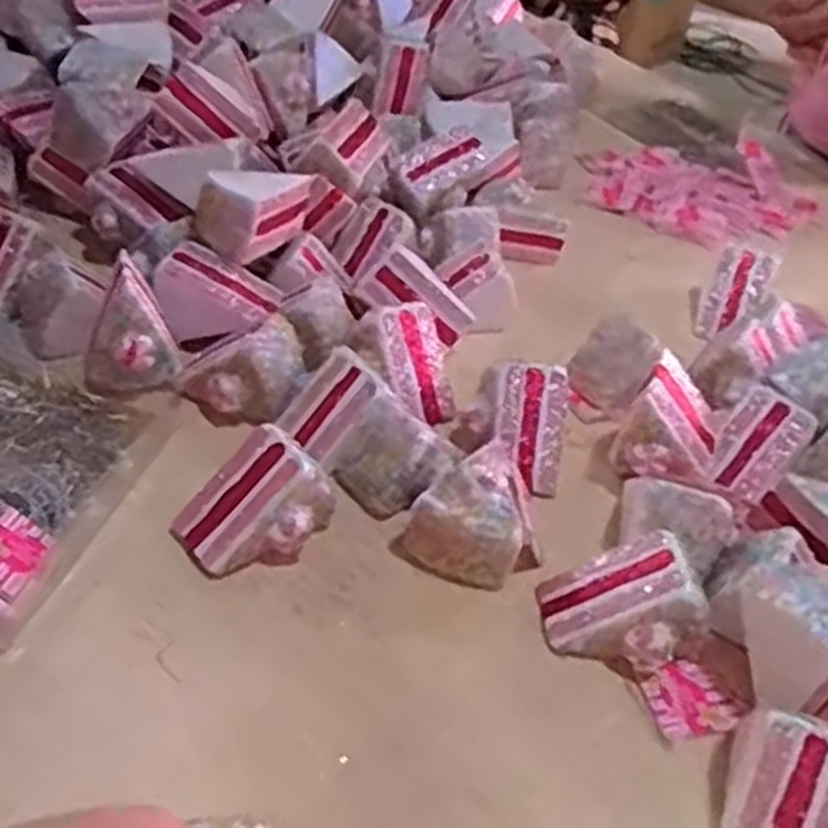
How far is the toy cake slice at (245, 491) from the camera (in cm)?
54.9
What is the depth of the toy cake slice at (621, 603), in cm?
52.5
